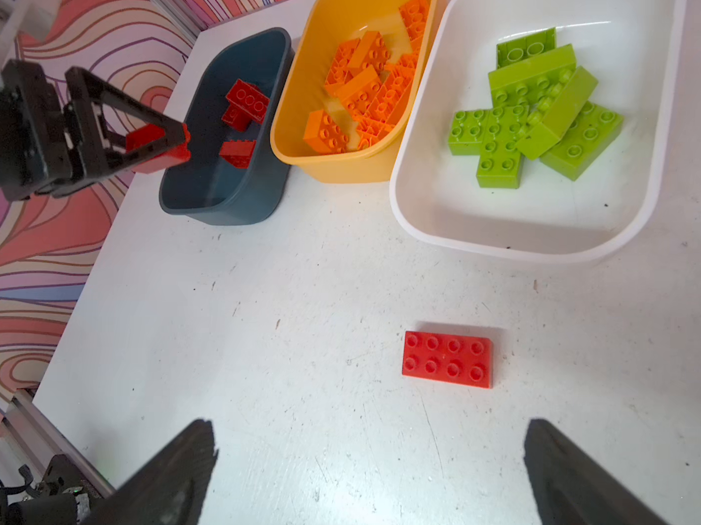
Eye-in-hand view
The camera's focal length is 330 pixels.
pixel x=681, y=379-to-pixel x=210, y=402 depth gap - 17.9 centimetres
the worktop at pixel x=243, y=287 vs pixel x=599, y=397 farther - the worktop at pixel x=243, y=287
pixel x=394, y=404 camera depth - 27.3 centimetres
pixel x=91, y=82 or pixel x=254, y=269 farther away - pixel x=254, y=269
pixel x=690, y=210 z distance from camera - 21.1 centimetres
